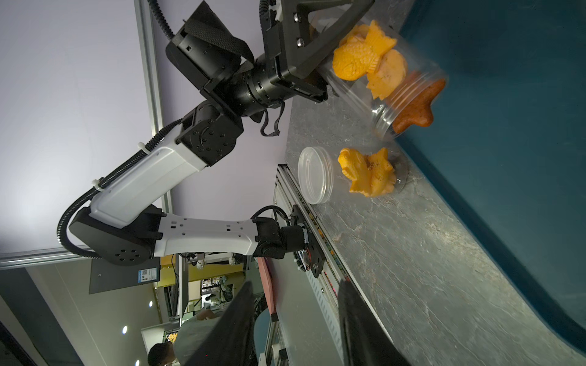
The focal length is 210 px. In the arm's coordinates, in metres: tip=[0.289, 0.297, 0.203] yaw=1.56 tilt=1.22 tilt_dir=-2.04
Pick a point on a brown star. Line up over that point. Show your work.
Brown star: pixel (415, 109)
Where the gripper would land: (513, 242)
Gap right in the image ≈ -0.026 m
Gap up in the image ≈ 0.098 m
Image right, in the arm's axes = (cos(yaw), sin(yaw)) = (cos(1.56), sin(1.56)) = (0.011, 1.000)
Image up, in the arm's axes = (-sin(yaw), cos(yaw)) = (-1.000, 0.011)
Move = gap right × image right + gap up × image up = -0.026 × (0.011, 1.000) + 0.098 × (-1.000, 0.011) = (-0.098, -0.025) m
New position = tip + move = (0.289, 0.297) + (-0.098, -0.025) = (0.191, 0.272) m
Length of the move = √((-0.098)² + (-0.025)²) = 0.101 m
Lined up before moving (within 0.02 m)? 0.101 ≥ 0.02, so no
